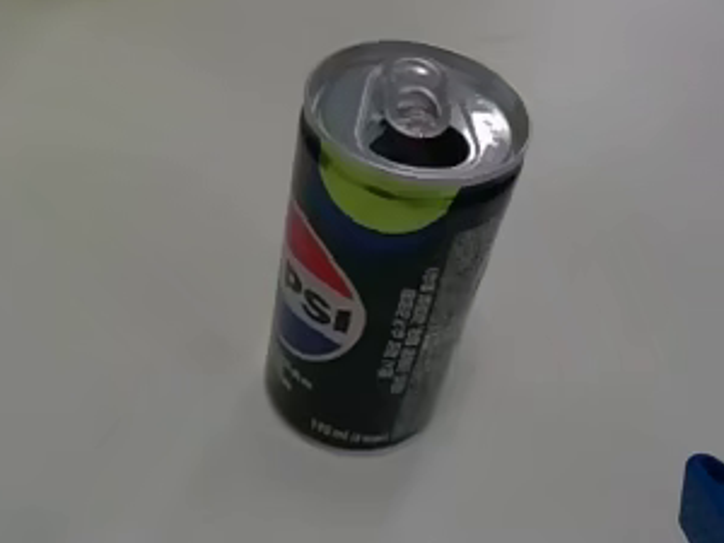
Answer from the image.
For the can, is its width over 10 cm? Yes or no? no
